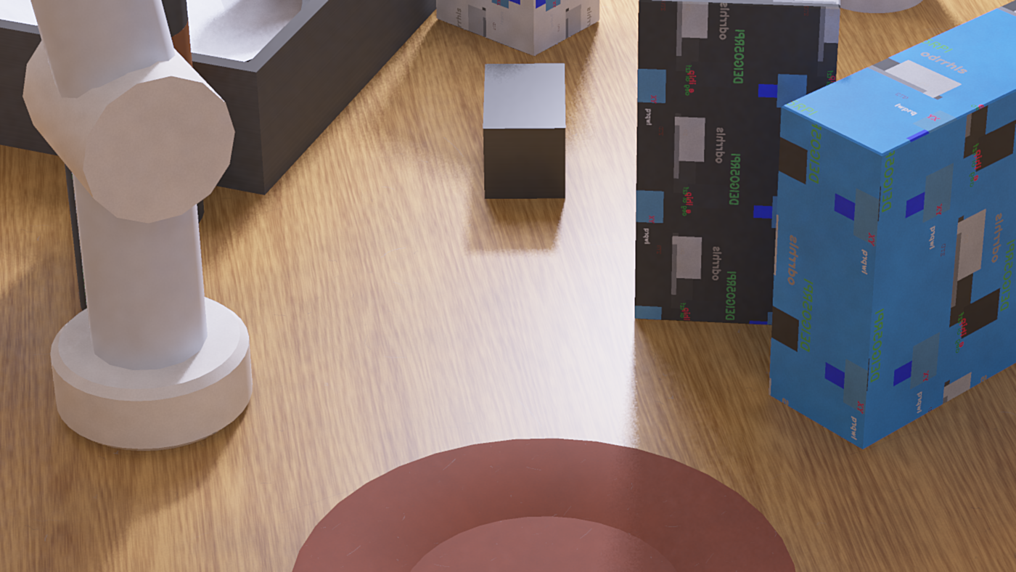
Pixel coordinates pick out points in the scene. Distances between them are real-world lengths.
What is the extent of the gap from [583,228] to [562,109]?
2.71 inches

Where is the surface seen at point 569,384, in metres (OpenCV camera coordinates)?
(0.030, 0.048, 1.351)

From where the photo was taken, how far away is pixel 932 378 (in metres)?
1.32

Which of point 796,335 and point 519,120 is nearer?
point 796,335

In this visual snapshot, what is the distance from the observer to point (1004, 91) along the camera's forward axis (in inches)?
49.79

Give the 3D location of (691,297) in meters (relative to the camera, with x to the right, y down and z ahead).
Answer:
(0.091, 0.006, 1.389)

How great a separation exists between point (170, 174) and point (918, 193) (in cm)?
33.4

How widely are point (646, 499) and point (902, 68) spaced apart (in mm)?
232

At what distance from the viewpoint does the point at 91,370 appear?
130.3 cm

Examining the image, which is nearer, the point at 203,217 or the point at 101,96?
the point at 101,96

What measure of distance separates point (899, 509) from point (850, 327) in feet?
0.28

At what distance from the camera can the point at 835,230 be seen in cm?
125.9

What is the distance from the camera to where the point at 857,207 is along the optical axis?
1242 mm

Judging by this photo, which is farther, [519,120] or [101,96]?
[519,120]

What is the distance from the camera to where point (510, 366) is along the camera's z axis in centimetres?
136.5

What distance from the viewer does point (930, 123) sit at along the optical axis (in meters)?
1.24

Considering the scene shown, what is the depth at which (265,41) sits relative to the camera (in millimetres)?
1613
